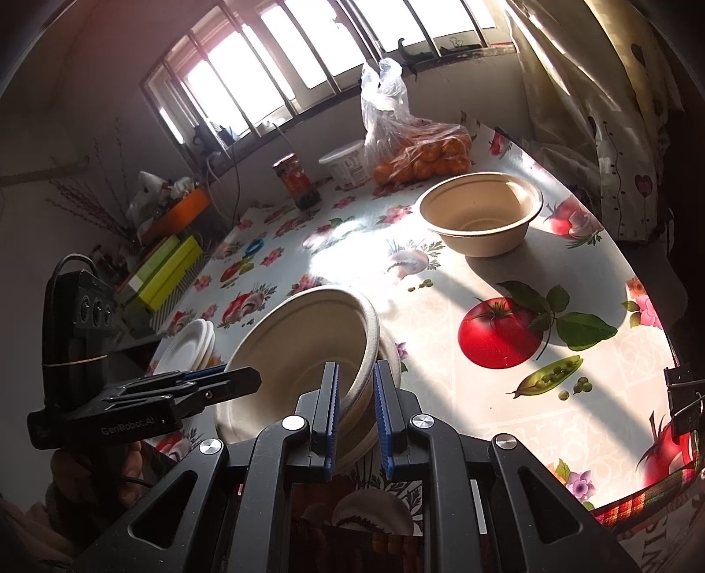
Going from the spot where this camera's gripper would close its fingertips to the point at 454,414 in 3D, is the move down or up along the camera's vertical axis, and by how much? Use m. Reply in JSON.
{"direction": "down", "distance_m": 0.039}

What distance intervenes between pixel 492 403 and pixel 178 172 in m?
1.077

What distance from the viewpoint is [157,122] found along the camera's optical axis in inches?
24.22

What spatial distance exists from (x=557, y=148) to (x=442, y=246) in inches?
19.76

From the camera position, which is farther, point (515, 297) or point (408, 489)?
point (515, 297)

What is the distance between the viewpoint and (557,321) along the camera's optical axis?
16.0 cm

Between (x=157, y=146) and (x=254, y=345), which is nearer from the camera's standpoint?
(x=254, y=345)

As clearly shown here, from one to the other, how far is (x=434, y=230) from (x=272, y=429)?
20.1 centimetres

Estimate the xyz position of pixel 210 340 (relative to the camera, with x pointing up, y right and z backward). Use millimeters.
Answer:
(-60, -205, -353)

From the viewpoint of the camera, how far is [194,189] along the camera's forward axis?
0.745 metres

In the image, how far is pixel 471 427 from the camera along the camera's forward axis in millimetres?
146

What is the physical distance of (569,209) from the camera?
0.214 meters

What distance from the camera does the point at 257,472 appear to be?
5.7 centimetres

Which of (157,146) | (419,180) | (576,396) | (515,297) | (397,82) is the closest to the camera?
(576,396)

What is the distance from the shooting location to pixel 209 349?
343 millimetres

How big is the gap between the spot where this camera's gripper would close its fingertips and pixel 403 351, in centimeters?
9.7

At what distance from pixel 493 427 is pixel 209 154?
1.012m

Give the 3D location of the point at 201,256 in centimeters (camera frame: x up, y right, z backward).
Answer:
(13.9, -48.3, -76.8)

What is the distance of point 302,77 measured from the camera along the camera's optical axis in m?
0.589

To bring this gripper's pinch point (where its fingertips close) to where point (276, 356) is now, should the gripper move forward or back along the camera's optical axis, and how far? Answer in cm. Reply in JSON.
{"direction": "forward", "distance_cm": 7.7}

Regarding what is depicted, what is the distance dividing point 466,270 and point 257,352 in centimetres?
20.3

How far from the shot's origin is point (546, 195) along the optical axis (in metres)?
0.249

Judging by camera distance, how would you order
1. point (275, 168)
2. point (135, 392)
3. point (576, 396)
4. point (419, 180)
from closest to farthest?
point (576, 396) < point (135, 392) < point (419, 180) < point (275, 168)

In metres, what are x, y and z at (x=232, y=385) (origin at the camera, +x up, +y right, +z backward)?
(-0.053, -0.074, -0.151)

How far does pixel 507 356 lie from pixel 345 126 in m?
0.686

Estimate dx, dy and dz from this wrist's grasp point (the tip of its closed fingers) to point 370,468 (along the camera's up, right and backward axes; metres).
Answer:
(-0.077, 0.011, -0.027)

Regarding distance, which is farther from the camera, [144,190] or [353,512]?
[144,190]
